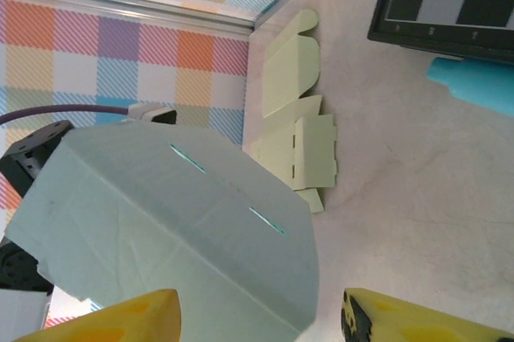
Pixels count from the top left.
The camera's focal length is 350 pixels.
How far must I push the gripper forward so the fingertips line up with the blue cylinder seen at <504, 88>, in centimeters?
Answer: Something like 15 centimeters.
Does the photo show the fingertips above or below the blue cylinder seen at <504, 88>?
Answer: In the photo, the fingertips are below the blue cylinder seen at <504, 88>.
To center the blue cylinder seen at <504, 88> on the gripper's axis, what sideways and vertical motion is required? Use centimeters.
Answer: Move the gripper 16 centimeters to the right and 3 centimeters up.
